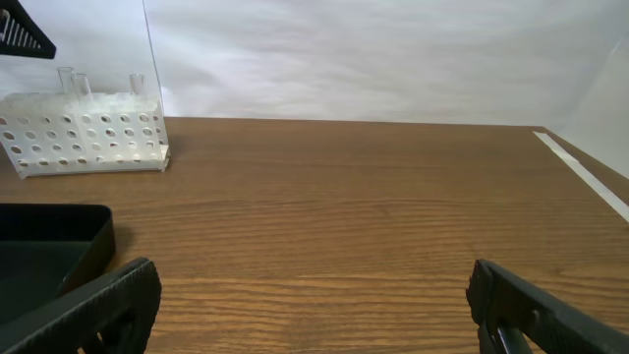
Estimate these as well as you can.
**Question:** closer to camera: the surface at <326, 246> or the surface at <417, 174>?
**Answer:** surface at <326, 246>

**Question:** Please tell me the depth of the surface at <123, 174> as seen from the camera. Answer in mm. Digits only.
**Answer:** 437

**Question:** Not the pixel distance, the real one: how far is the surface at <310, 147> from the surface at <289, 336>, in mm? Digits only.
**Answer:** 327

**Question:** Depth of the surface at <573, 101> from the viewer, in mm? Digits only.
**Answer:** 654

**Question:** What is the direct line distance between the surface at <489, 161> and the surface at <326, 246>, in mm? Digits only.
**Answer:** 354

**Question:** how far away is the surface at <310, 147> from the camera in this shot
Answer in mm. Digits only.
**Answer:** 534

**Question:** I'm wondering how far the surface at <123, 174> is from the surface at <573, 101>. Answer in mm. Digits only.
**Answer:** 838

